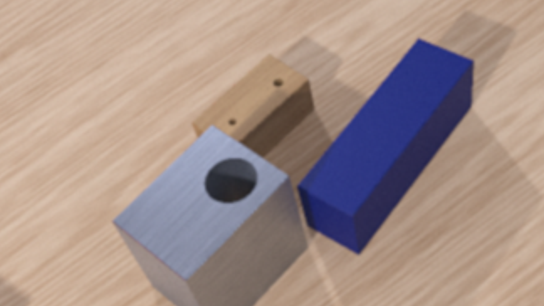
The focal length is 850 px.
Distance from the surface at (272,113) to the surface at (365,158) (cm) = 7.1
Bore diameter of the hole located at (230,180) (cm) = 2.6
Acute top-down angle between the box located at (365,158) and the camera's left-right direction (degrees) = 53
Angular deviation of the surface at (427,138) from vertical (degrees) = 0
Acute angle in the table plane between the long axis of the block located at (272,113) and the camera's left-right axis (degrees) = 45
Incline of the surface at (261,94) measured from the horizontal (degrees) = 0
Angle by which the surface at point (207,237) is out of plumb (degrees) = 90
